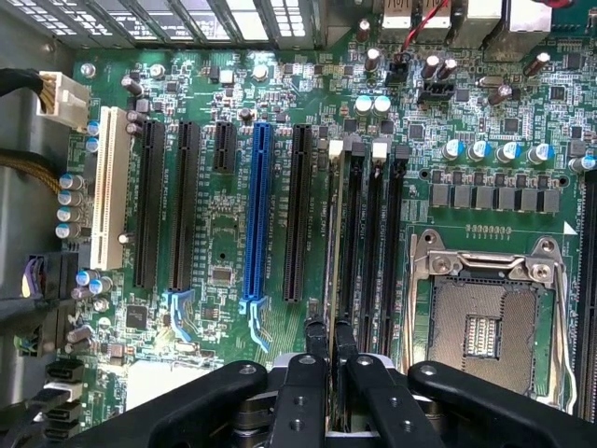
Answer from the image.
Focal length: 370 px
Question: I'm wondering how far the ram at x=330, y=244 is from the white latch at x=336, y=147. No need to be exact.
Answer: Roughly 0.05 meters in a straight line.

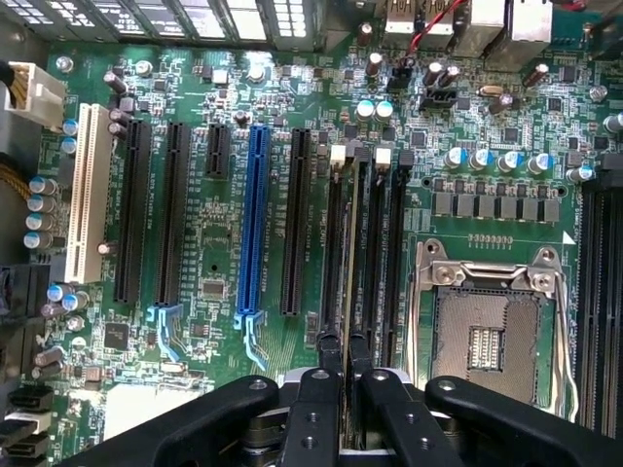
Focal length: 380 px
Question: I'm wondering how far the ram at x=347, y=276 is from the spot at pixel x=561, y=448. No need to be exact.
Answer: Roughly 0.12 meters in a straight line.

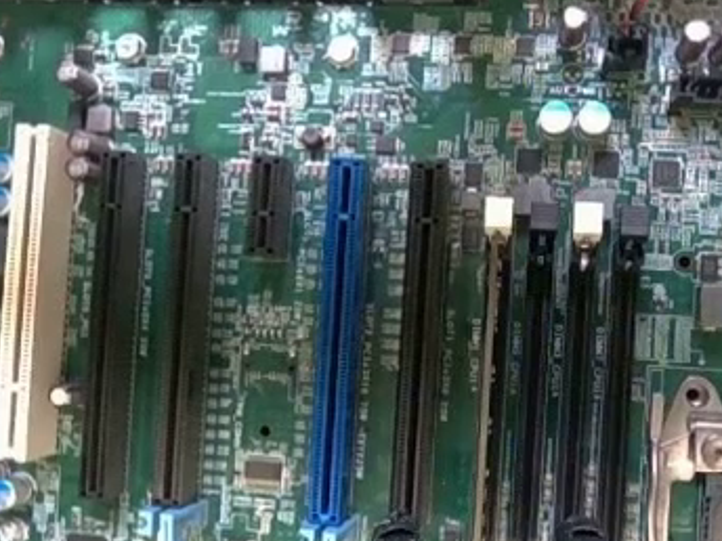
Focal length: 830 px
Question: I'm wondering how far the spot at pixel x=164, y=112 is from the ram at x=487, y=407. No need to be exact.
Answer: Roughly 0.12 meters in a straight line.

